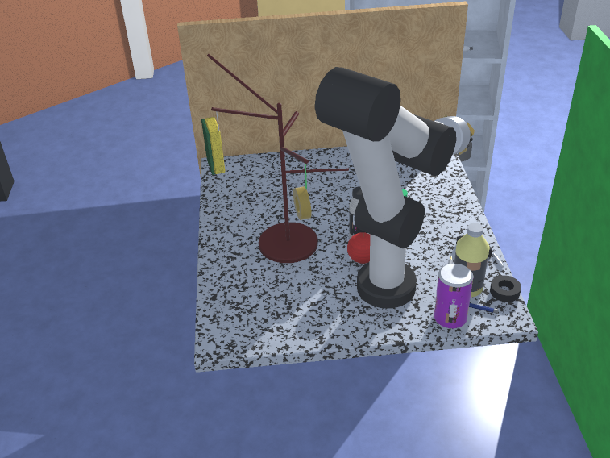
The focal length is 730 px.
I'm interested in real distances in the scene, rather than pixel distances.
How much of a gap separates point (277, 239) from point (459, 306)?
462 mm

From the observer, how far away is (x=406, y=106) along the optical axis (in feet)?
6.342

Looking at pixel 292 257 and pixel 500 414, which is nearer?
pixel 292 257

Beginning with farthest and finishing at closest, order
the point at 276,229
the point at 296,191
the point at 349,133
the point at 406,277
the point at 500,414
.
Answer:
1. the point at 500,414
2. the point at 276,229
3. the point at 406,277
4. the point at 296,191
5. the point at 349,133

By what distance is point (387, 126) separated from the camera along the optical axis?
1177 mm

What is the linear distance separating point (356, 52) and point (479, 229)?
0.616 m

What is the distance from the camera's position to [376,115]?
1136 mm

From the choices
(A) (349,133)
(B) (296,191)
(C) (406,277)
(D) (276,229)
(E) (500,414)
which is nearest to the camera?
(A) (349,133)

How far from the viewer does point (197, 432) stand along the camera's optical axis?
2157 millimetres

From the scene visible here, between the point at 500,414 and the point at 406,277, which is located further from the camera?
the point at 500,414

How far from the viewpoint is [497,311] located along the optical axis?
1485 mm

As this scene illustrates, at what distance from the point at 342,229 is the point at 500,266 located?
0.367m

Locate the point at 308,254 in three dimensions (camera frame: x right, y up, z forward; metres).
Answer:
(0.007, -0.057, 1.636)

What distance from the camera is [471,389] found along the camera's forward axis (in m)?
2.243

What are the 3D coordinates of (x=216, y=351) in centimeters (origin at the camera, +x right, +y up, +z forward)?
(-17.4, -24.1, 143.8)

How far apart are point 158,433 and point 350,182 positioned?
0.954 metres

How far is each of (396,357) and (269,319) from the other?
0.955 meters

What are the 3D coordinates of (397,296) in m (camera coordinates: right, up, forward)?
(0.188, -0.137, 1.493)

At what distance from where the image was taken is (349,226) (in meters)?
1.678

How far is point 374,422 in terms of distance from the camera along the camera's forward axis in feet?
7.100

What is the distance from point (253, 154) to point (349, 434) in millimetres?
856

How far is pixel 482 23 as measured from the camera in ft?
8.641

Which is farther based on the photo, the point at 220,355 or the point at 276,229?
the point at 276,229
